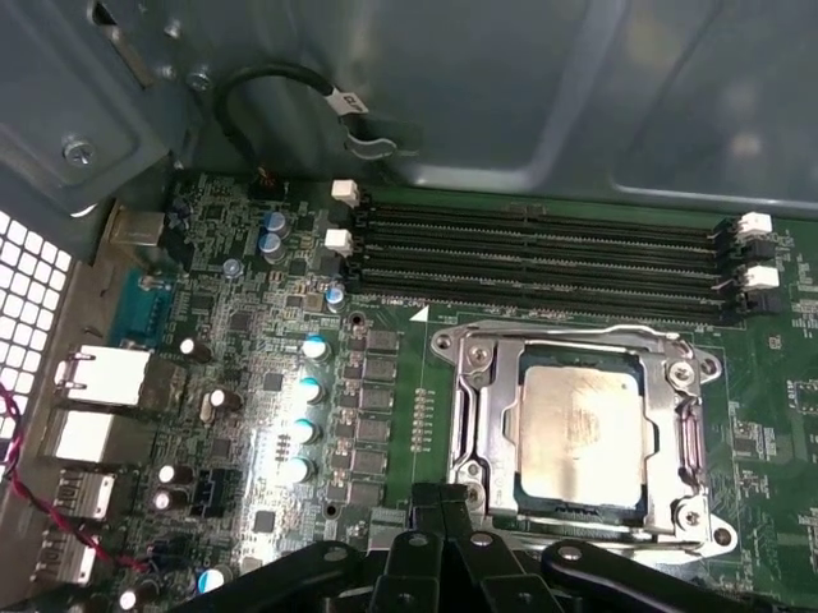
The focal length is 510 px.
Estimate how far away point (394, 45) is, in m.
0.143
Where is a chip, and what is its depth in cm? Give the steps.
Pixel: (373, 431)
Edge pixels: (357, 431), (389, 431)
Apparent span = 389 - 357 = 32 px
Real span: about 1.1 cm
Depth = focal length * real span / apparent span = 510 * 1.1 / 32 = 17.5 cm
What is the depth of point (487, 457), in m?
0.165
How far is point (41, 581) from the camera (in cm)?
14.8
